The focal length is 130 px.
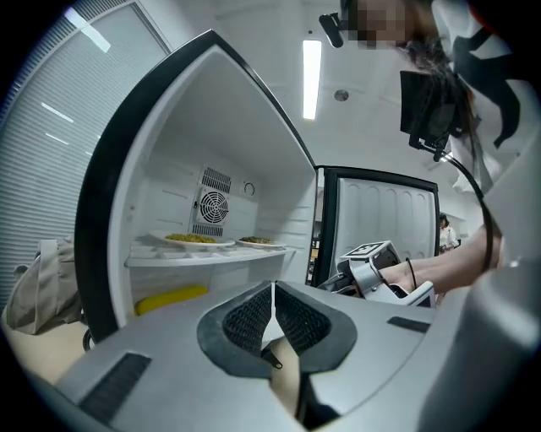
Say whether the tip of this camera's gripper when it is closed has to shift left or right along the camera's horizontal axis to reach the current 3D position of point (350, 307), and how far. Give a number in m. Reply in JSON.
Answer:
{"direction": "right", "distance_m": 0.038}

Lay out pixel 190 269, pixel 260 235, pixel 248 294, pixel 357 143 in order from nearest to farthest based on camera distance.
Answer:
pixel 248 294 < pixel 190 269 < pixel 260 235 < pixel 357 143

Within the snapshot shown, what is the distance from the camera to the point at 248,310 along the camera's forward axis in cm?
7.3

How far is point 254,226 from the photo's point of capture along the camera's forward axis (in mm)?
442

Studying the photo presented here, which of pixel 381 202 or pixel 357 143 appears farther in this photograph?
pixel 357 143

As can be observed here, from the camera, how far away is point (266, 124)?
197mm

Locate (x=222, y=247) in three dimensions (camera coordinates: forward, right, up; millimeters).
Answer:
(208, -84, -53)

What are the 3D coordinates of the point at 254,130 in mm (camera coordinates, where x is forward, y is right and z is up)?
(214, -33, 164)

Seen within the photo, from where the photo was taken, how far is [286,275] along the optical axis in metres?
0.36

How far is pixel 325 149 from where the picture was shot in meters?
2.59

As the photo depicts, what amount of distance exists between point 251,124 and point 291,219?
270 millimetres

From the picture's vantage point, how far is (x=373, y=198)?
0.30m

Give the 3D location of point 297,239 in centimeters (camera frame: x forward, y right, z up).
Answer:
(36.1, 7.4, -6.5)

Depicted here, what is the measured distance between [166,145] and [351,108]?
3.07m

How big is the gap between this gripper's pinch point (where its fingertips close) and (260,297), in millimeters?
29

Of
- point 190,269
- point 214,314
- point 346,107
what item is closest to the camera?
point 214,314

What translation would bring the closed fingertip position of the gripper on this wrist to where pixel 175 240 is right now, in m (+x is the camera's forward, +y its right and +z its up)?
(0.049, -0.147, 0.018)

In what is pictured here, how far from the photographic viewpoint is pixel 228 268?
0.36m

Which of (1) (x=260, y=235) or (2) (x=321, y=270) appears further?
(1) (x=260, y=235)

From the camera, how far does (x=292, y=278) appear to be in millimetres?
347

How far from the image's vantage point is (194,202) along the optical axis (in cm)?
27.3

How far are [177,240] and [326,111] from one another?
10.270 feet

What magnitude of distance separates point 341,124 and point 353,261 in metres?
3.29

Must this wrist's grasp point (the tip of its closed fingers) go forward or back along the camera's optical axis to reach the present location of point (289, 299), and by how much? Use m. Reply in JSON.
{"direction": "back", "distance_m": 0.027}

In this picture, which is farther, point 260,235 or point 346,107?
point 346,107

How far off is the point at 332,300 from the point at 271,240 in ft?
1.11

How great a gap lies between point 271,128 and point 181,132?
191mm
